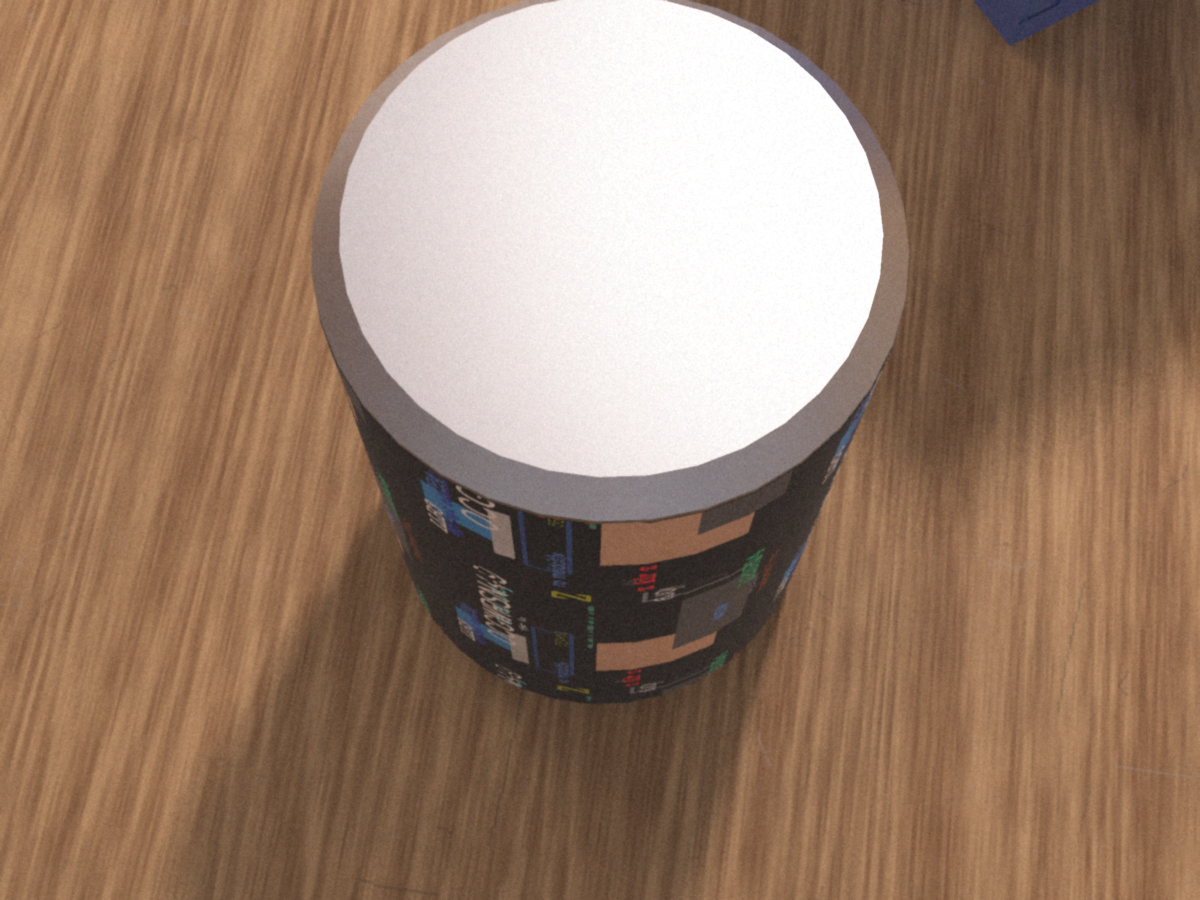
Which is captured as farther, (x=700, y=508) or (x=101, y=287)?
(x=101, y=287)

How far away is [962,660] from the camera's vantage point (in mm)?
287

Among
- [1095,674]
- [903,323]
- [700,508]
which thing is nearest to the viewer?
[700,508]

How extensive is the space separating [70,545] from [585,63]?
0.148 meters

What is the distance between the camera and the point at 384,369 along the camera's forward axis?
0.612ft

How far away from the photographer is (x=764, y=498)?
7.56 inches

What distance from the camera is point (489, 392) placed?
0.186 metres

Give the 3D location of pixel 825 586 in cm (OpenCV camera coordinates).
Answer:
(4.1, 2.5, 29.2)

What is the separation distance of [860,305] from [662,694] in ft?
0.357

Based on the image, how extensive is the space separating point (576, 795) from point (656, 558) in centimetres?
9.2

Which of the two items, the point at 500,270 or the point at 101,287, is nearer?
the point at 500,270

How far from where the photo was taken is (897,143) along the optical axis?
1.068ft

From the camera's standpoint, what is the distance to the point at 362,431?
0.685ft

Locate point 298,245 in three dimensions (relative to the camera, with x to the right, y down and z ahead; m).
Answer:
(-0.060, -0.041, 0.316)

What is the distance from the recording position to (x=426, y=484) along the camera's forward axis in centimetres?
19.5

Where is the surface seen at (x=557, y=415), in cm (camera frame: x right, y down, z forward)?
(-0.5, -0.4, 18.5)

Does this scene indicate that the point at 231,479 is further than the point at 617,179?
Yes

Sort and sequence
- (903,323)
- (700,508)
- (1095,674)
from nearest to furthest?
(700,508)
(1095,674)
(903,323)

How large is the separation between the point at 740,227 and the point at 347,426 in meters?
0.128

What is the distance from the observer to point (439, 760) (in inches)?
11.02

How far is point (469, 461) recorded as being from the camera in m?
0.184

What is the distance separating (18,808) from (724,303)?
16.5cm

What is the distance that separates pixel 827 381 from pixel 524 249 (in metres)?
0.040
